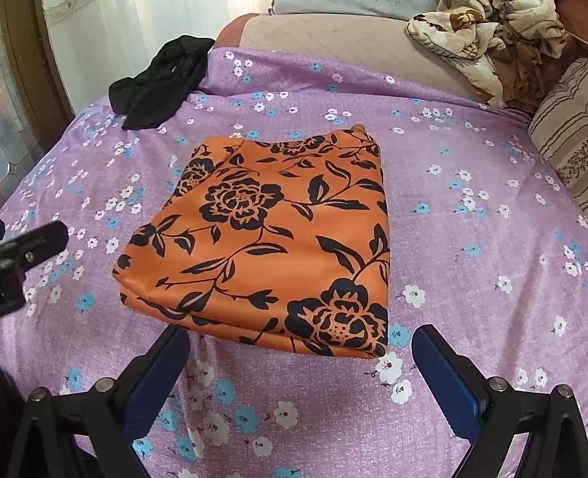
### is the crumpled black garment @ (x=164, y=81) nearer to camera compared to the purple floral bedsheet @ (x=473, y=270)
nope

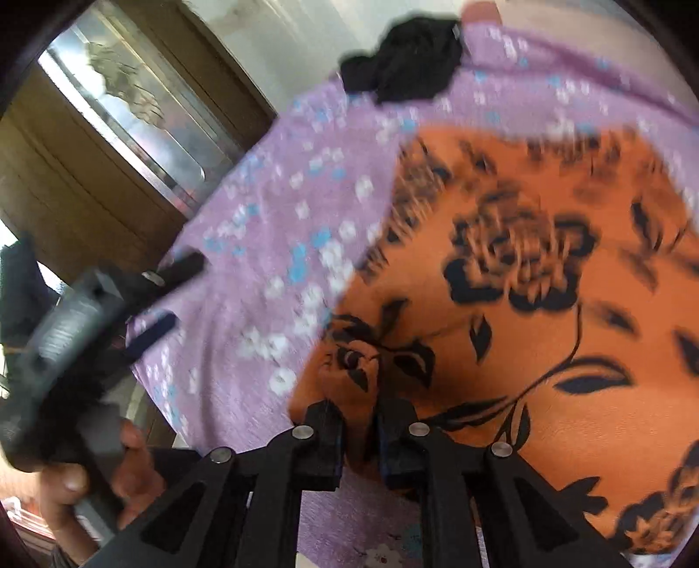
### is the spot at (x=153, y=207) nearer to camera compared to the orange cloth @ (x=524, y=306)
nope

